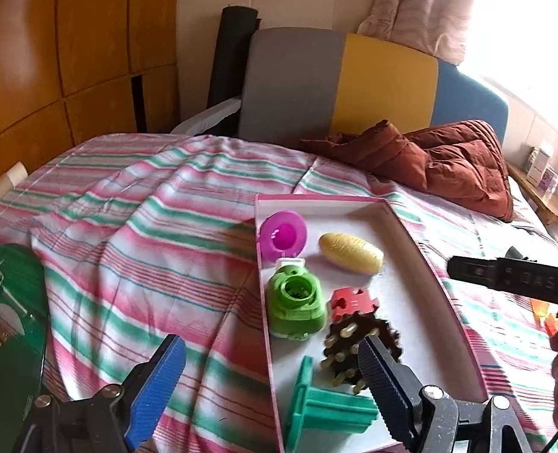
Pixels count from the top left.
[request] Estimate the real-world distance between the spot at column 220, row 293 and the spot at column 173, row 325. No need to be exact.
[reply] 2 inches.
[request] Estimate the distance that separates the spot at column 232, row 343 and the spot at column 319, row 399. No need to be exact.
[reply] 4 inches.
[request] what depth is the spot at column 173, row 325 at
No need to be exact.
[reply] 8 inches.
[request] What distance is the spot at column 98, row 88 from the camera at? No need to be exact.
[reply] 29 inches.
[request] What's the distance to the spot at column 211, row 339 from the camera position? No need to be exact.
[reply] 8 inches.
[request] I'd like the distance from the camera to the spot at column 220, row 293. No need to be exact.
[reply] 10 inches.
